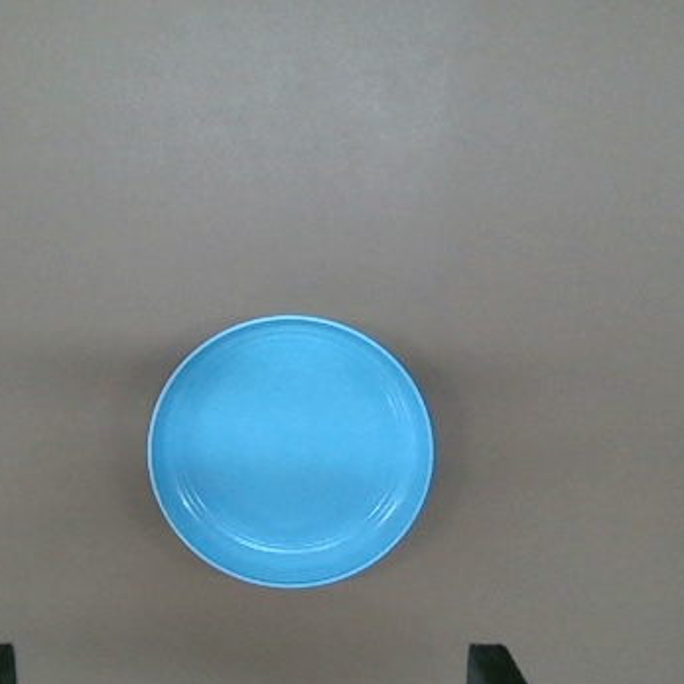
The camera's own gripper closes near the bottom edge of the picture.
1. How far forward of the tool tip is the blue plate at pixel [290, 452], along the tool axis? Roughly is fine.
approx. 39 cm
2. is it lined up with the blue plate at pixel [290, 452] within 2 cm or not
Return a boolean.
false
